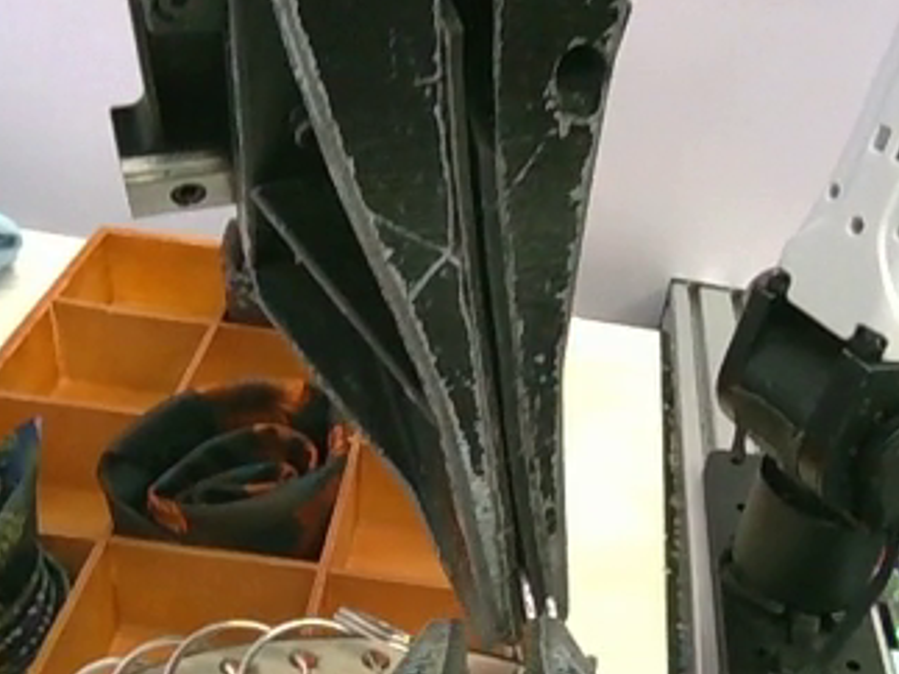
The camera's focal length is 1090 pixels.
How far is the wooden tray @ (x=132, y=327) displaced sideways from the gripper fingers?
Left 18.2 centimeters.
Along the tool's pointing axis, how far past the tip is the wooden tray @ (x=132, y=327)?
33.0 centimeters.
